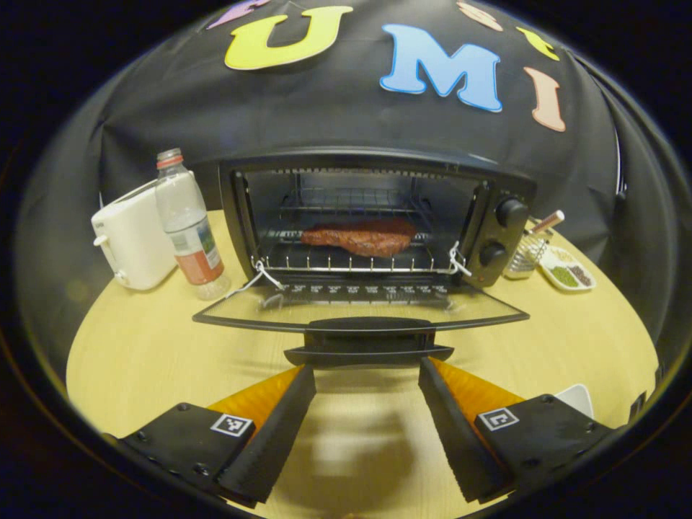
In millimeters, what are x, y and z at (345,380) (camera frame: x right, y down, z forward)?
(-2, 135, 197)

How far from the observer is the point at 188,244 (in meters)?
0.241

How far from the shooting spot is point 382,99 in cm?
42.0

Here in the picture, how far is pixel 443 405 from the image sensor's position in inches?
3.16

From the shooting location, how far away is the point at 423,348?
137 millimetres

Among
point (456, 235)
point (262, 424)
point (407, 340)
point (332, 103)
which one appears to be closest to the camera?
point (262, 424)

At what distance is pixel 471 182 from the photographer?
0.694 feet

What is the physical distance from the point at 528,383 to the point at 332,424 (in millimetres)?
223

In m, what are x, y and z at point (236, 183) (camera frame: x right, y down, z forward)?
(-0.117, -0.092, 0.213)

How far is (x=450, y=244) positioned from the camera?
289 millimetres

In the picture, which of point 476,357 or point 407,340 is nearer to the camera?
point 407,340

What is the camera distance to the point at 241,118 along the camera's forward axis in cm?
42.8

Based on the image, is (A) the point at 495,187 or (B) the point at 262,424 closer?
(B) the point at 262,424

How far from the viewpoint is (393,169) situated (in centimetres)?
19.9

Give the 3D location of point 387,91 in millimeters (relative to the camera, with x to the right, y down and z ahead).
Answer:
(91, -463, 406)

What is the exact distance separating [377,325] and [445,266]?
0.672 ft

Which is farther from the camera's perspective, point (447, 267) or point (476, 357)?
point (447, 267)

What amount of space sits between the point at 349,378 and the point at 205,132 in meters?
0.677

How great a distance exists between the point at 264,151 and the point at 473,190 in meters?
0.230

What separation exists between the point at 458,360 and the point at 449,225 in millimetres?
200

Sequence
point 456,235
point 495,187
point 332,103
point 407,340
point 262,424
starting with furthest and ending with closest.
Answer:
point 332,103, point 456,235, point 495,187, point 407,340, point 262,424

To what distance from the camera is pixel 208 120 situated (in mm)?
411

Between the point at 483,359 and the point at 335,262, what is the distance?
9.48 inches
